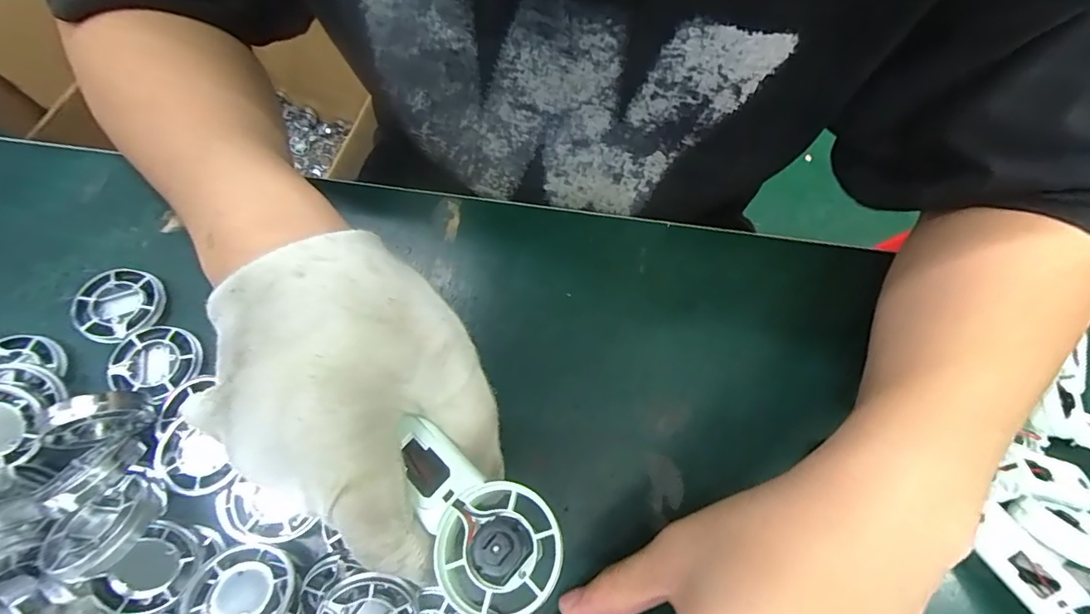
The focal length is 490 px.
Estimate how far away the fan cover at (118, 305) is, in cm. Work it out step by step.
Edges: (71, 304), (166, 304)
Actual size: about 4.8 cm
Size in pixels = 166 - 71 = 95 px
Distance from the camera = focal length * actual size / size in pixels = 490 * 4.8 / 95 = 24.8 cm
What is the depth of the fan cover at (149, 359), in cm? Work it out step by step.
Edges: (108, 363), (204, 363)
Actual size: about 4.7 cm
Size in pixels = 204 - 108 = 96 px
Distance from the camera = focal length * actual size / size in pixels = 490 * 4.7 / 96 = 24.0 cm
